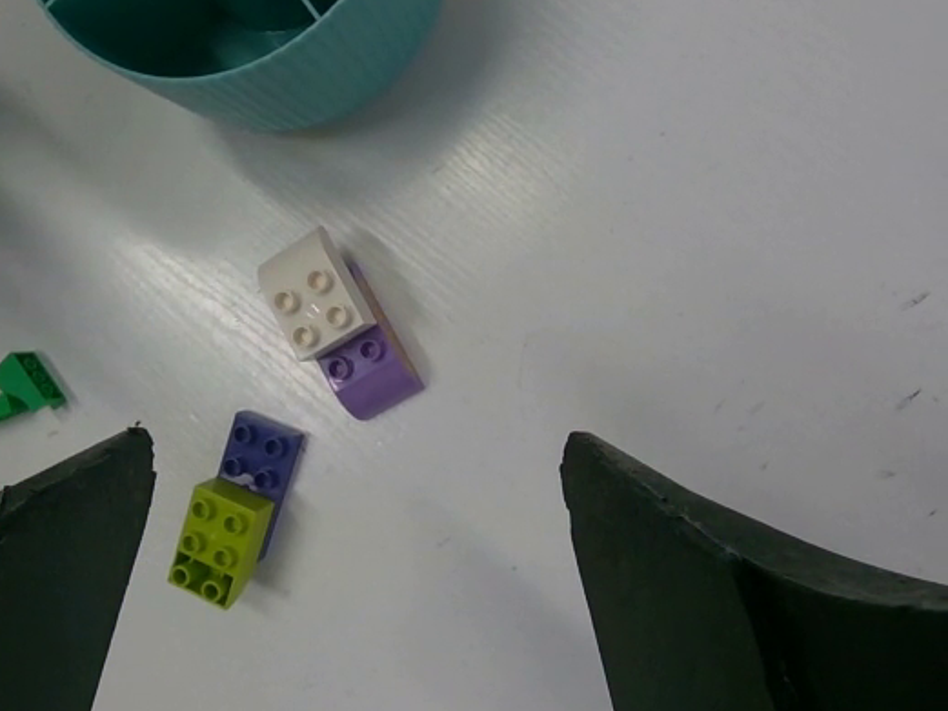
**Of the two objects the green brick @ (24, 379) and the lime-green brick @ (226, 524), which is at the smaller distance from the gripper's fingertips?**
The lime-green brick.

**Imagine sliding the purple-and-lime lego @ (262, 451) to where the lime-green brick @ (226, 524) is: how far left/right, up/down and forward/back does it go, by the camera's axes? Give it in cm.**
Left by 1.3 cm; down by 2.9 cm; back by 1.6 cm.

